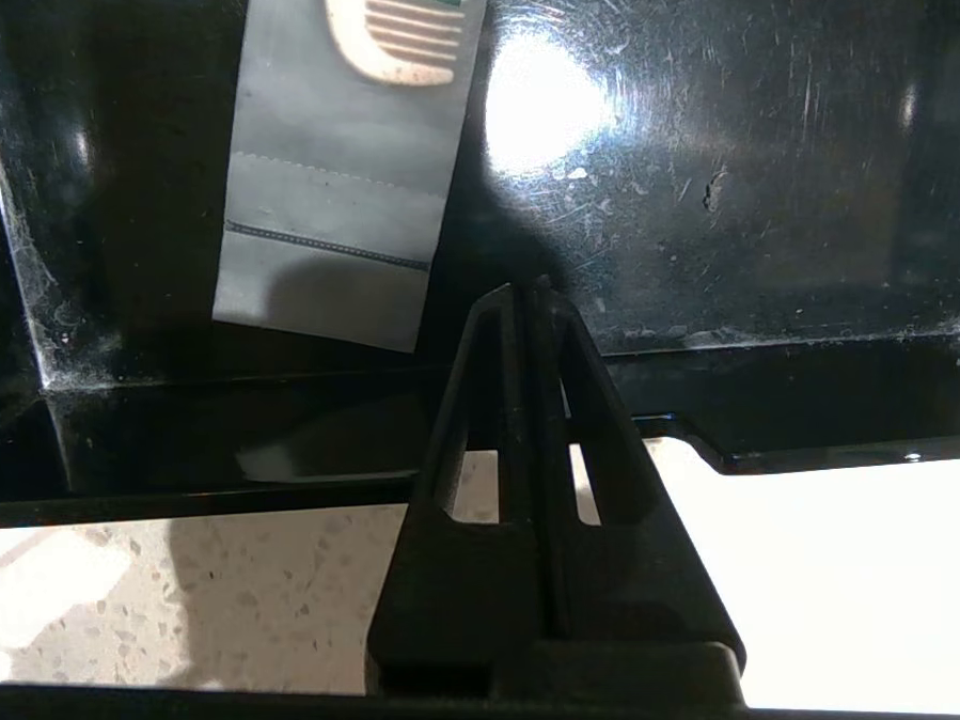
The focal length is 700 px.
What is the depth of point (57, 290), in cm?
13.6
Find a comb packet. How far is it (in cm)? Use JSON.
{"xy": [345, 166], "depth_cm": 13.6}
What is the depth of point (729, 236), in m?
0.14
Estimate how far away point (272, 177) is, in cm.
13.6
